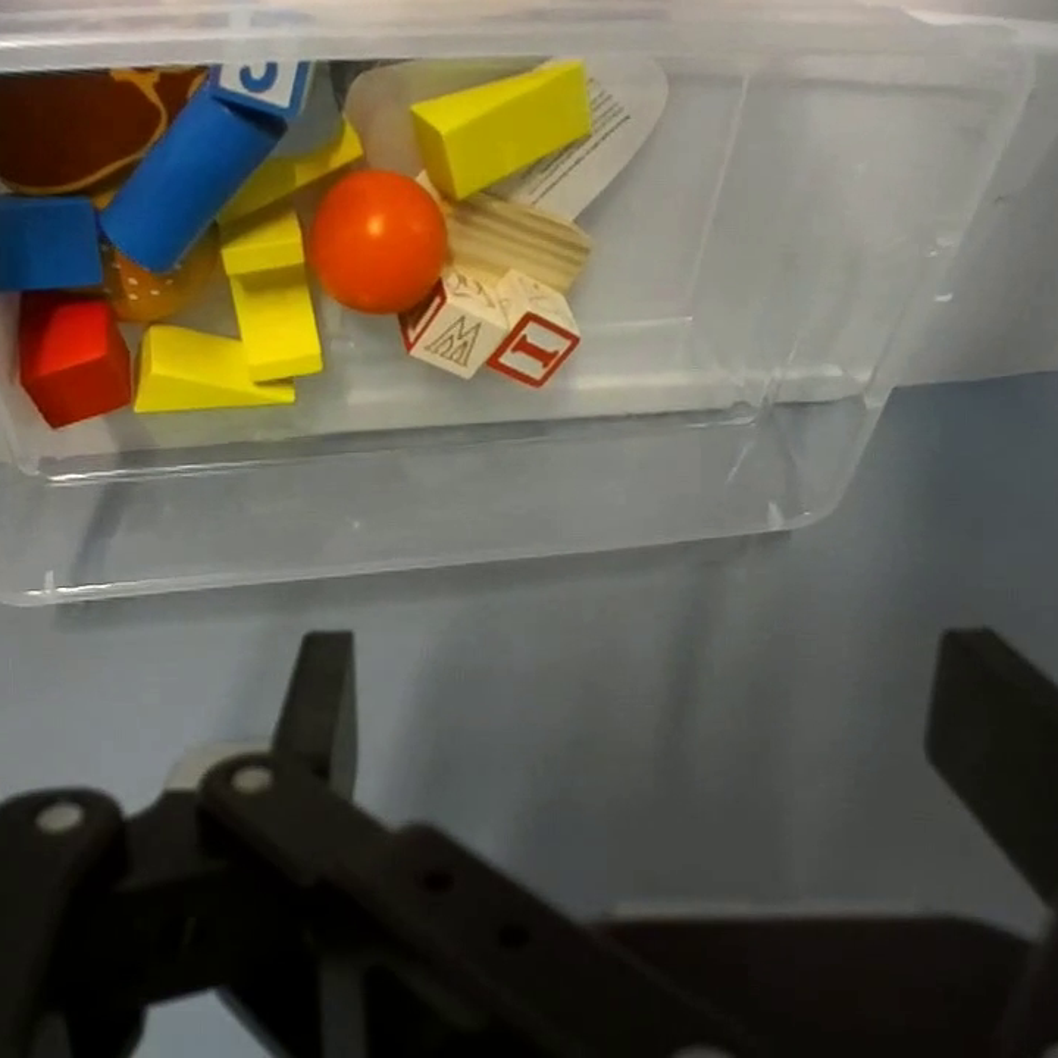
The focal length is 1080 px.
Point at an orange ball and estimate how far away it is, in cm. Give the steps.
Position in the image: (379, 232)
Endpoints: (353, 309), (403, 177)
Size in pixels = √((403 - 353)² + (309 - 177)²) = 141 px
True size ≈ 5.0 cm
Distance = focal length × true size / size in pixels = 1080 × 5.0 / 141 = 38.3 cm
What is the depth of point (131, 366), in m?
0.431
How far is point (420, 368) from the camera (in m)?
0.496
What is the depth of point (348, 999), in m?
0.098
